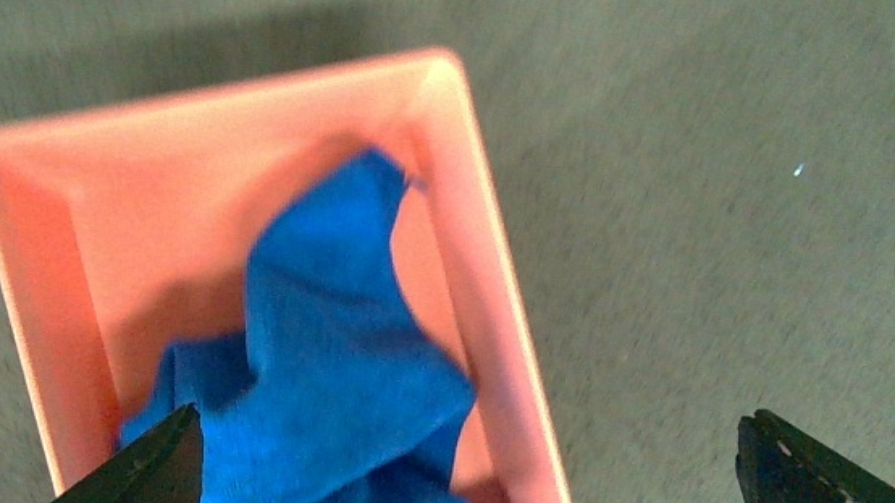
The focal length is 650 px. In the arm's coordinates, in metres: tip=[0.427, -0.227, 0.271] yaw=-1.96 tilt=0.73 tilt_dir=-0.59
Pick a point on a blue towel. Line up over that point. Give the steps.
Blue towel: at (323, 422)
Going straight down, the gripper lands at: (342, 412)
Offset right in the picture ~ -0.009 m
Offset up in the picture ~ -0.005 m
Picture right, in the arm's axes = (cos(yaw), sin(yaw)) = (cos(-1.96), sin(-1.96)) = (-0.379, -0.925)
Picture up, in the arm's axes = (-sin(yaw), cos(yaw)) = (0.925, -0.379)
Move = offset right * picture right + offset up * picture up = -0.009 * (-0.379, -0.925) + (-0.005) * (0.925, -0.379) = (-0.001, 0.010) m
Goal = tip + move = (0.427, -0.227) + (-0.001, 0.010) = (0.426, -0.217) m
Length of the move = sqrt((-0.001)**2 + 0.010**2) = 0.010 m
Lined up before moving (within 0.02 m)? 0.010 < 0.02, so yes
